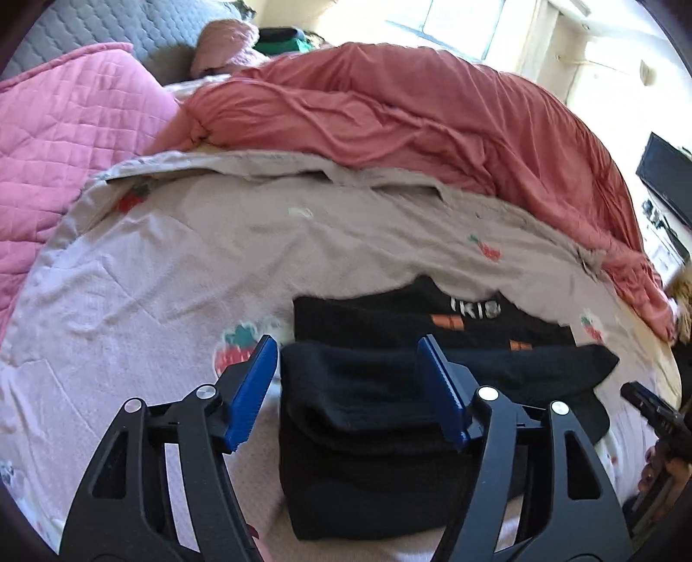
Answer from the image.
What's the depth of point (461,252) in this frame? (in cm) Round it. 38 cm
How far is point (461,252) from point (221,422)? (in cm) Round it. 39 cm
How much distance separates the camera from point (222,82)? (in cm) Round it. 44 cm
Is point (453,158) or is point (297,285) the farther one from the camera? point (453,158)
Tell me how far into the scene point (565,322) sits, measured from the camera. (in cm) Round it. 34 cm
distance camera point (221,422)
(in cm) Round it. 6 cm
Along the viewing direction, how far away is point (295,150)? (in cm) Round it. 43 cm
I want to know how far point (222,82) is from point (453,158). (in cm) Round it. 55 cm
